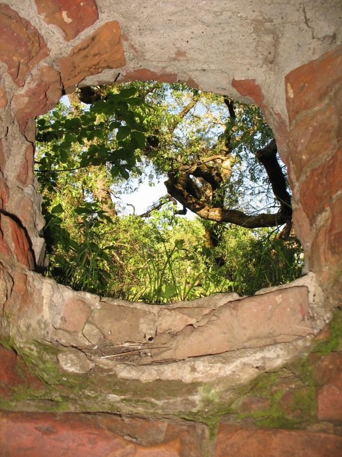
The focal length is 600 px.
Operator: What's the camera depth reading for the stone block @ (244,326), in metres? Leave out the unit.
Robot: 1.32
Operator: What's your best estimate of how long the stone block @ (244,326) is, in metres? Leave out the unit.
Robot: 0.36
